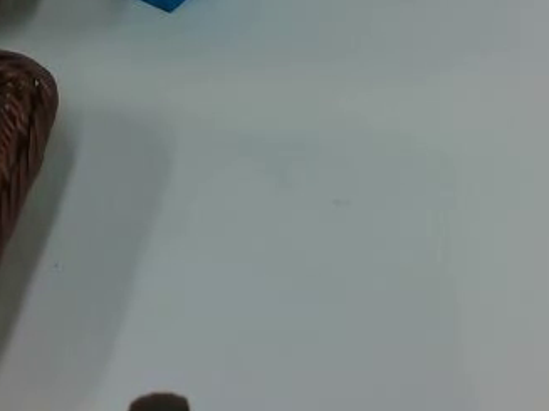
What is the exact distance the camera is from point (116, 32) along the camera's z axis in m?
0.574

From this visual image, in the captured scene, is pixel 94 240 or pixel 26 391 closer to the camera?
pixel 26 391

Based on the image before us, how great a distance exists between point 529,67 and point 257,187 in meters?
0.163

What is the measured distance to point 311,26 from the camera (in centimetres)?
57.2

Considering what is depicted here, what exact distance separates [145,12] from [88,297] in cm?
19.6

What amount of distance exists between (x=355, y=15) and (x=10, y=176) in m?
0.237

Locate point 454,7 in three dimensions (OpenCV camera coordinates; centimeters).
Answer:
(10.1, -11.2, 57.9)

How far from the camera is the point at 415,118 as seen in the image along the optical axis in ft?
1.725

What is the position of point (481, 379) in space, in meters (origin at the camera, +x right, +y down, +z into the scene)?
(0.085, 0.072, 0.430)

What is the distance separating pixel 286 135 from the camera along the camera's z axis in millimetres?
521

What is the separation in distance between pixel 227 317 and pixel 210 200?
0.068 m

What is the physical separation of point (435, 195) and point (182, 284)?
5.09 inches

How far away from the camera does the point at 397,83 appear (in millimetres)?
542

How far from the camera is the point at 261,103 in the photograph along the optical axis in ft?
1.757

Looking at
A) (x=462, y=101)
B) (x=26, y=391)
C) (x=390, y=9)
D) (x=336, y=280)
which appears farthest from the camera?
(x=390, y=9)

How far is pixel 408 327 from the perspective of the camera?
0.446 metres

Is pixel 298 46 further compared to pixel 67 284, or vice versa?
pixel 298 46

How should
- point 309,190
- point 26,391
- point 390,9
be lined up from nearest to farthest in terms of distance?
point 26,391, point 309,190, point 390,9

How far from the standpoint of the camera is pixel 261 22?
575 millimetres

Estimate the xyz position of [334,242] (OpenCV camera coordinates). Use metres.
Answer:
(0.028, 0.017, 0.476)

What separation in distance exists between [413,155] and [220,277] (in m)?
0.118

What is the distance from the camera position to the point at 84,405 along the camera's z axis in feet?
1.400

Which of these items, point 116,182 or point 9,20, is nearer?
point 116,182
